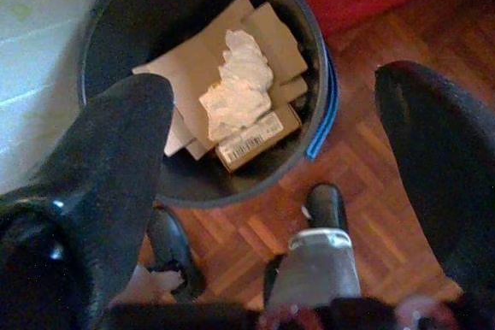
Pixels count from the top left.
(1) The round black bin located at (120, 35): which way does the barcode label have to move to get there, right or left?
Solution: left
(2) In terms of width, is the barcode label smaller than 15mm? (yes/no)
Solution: No
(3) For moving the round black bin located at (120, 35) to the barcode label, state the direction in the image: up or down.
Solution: down
